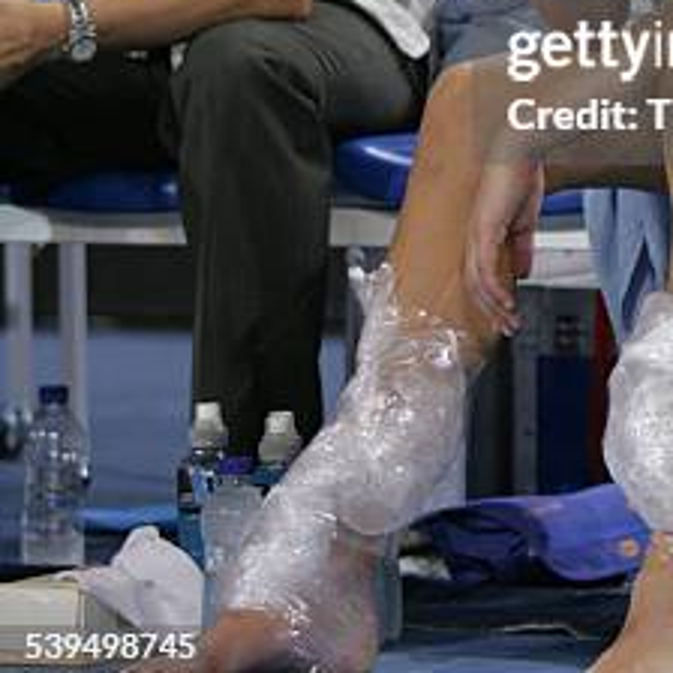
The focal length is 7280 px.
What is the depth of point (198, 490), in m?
7.426
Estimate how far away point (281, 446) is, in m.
7.512
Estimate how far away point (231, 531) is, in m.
7.238
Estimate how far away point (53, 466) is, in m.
8.703
